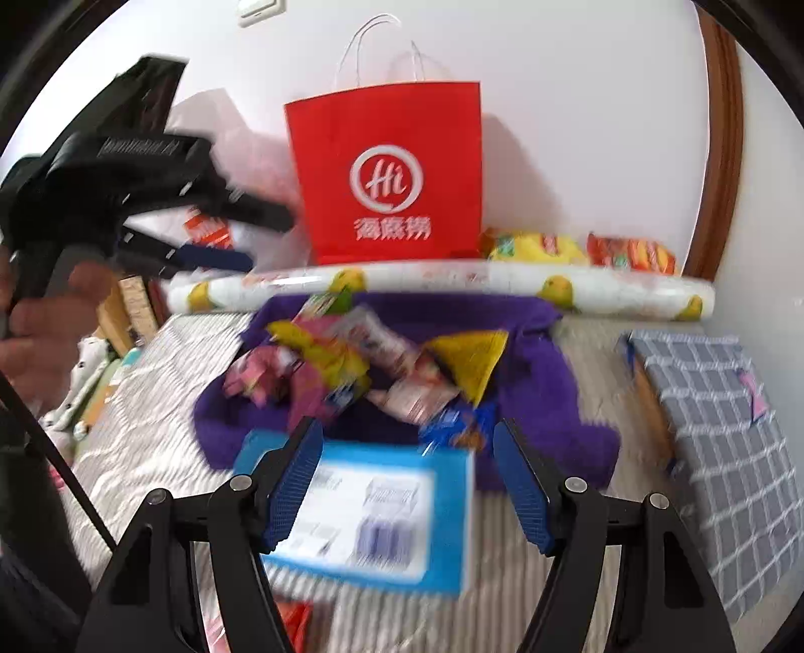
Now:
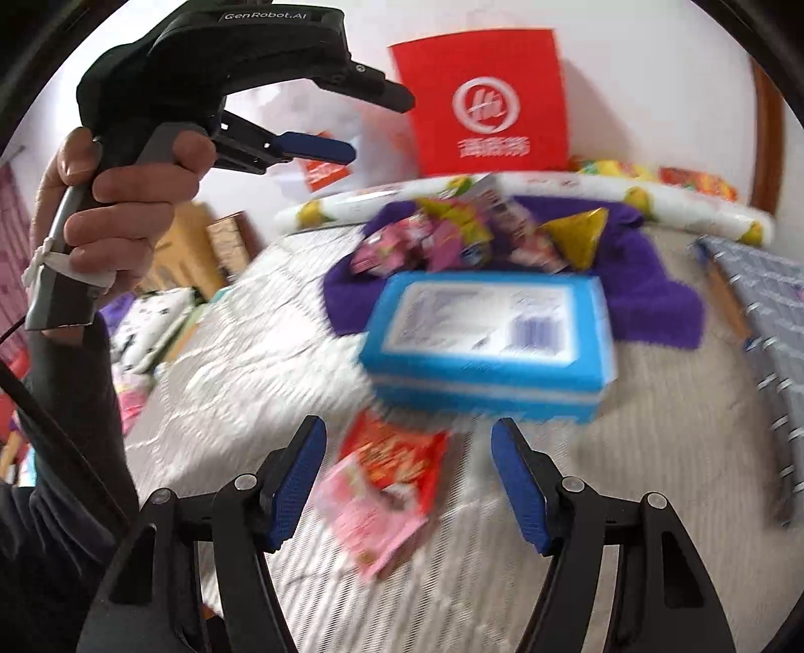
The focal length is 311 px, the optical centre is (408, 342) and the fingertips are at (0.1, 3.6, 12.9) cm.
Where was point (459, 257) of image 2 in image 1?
[324, 404]
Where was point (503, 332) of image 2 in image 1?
[349, 537]
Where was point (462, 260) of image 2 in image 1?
[328, 405]
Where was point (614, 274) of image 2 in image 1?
[515, 399]
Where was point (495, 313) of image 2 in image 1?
[342, 511]
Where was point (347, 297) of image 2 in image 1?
[215, 436]
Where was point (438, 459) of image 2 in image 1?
[303, 626]
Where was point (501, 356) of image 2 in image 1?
[346, 566]
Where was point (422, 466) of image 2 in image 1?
[289, 631]
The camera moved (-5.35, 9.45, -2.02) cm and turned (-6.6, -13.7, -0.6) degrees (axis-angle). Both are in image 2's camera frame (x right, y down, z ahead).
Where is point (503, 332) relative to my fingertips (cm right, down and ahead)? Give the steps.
Match in image 1: (349, 537)
Lens distortion: too large to triangulate
Depth ≈ 17.8 cm
Right of the camera ≈ 5.6 cm
Down from the camera ≈ -0.6 cm
From the fingertips = (right, down, depth) - fingertips = (5.6, -0.6, 17.8) - (0.1, 3.6, 12.9) = (5.5, -4.2, 4.9) cm
Would the fingertips close on that exact spot? no
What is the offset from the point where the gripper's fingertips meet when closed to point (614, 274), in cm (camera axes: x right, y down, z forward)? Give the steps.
Match in image 1: (515, 399)
Lens distortion: too large to triangulate
Depth ≈ 25.5 cm
Right of the camera ≈ 20.5 cm
Down from the camera ≈ -6.8 cm
From the fingertips = (right, down, depth) - fingertips = (20.5, -6.8, 25.5) - (0.1, 3.6, 12.9) = (20.4, -10.4, 12.6) cm
Would the fingertips close on that exact spot? no
